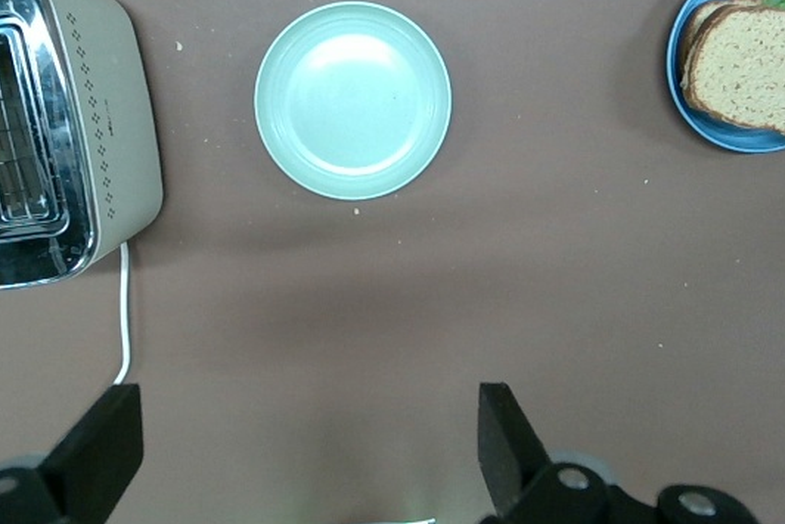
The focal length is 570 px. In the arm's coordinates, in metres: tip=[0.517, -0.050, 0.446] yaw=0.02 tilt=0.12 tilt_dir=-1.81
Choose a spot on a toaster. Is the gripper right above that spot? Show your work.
Toaster: at (16, 136)
Going straight down, the gripper lands at: (351, 153)
Gap right in the picture ≈ -0.254 m
Gap up in the picture ≈ 0.044 m
Picture right, in the arm's axes = (cos(yaw), sin(yaw)) = (cos(0.02), sin(0.02)) = (1.000, 0.020)
Picture up, in the arm's axes = (-sin(yaw), cos(yaw)) = (-0.020, 1.000)
Move = gap right × picture right + gap up × picture up = -0.254 × (1.000, 0.020) + 0.044 × (-0.020, 1.000) = (-0.255, 0.039) m
Target = tip + move = (0.517, -0.050) + (-0.255, 0.039) = (0.262, -0.011) m
Distance to move = √((-0.255)² + 0.039²) = 0.258 m
Lined up (within 0.02 m)? 0.258 ≥ 0.02, so no
